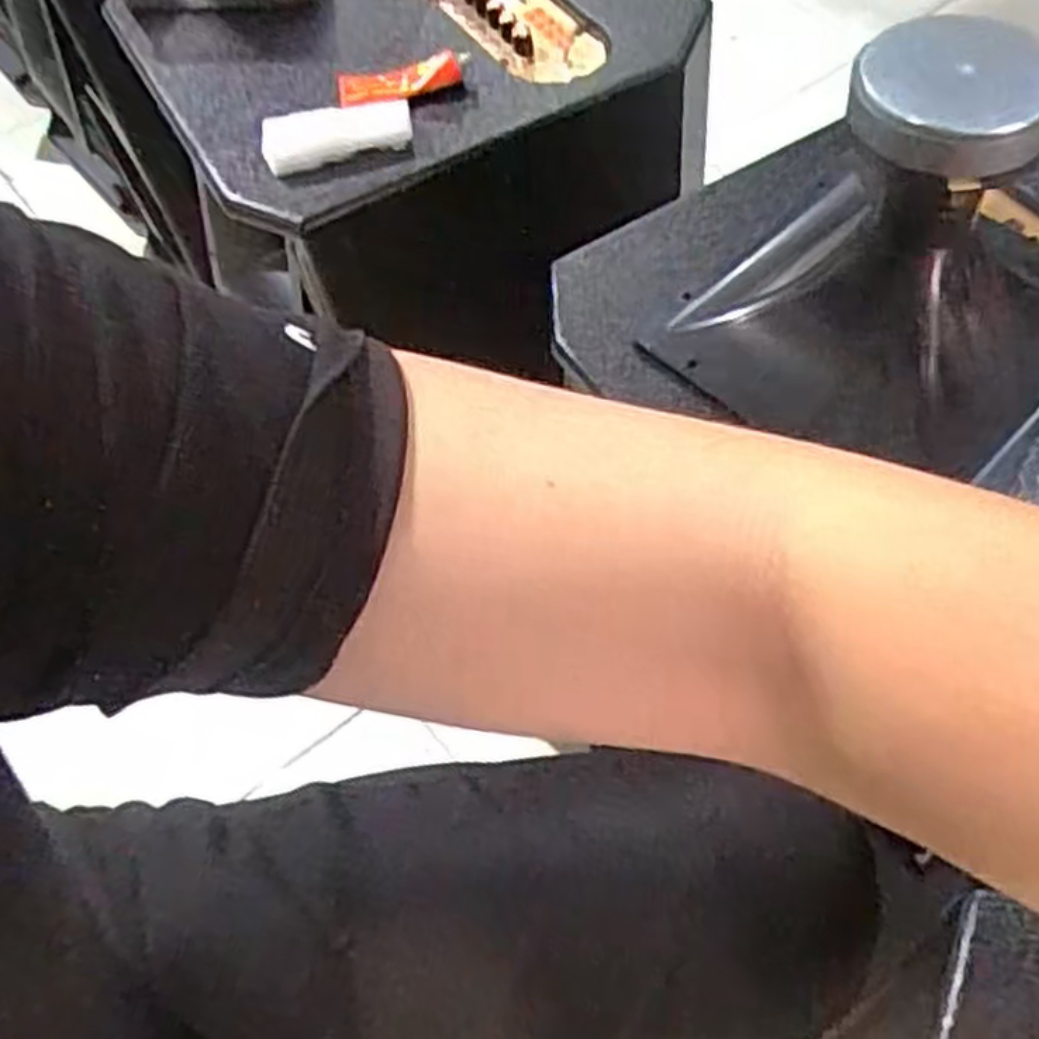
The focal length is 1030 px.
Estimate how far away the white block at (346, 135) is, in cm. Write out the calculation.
Edge pixels: (260, 151), (412, 122)
True size ≈ 9.4 cm
Apparent size = √((412 − 260)² + (151 − 122)²) = 155 px
Depth = focal length × true size / apparent size = 1030 × 9.4 / 155 = 62.5 cm
